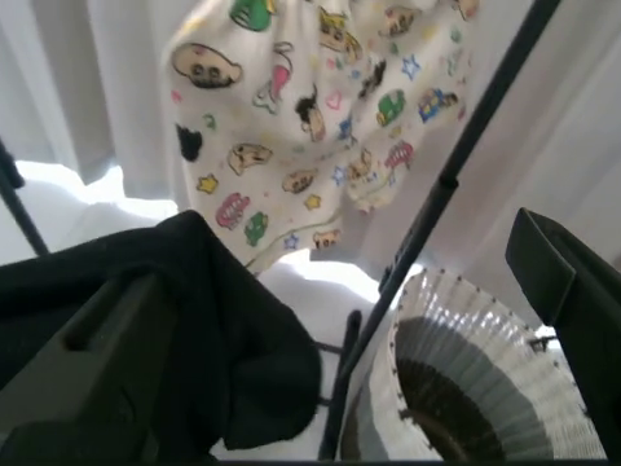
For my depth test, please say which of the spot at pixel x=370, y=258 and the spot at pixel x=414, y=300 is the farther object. spot at pixel x=370, y=258
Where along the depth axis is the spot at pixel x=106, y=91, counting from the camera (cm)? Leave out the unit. 106.5
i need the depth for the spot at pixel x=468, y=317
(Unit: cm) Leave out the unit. 84.1
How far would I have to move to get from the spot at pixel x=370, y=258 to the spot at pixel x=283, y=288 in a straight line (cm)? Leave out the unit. 27.4
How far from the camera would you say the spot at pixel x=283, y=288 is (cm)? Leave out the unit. 122.7
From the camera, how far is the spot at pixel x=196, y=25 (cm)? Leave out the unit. 29.7
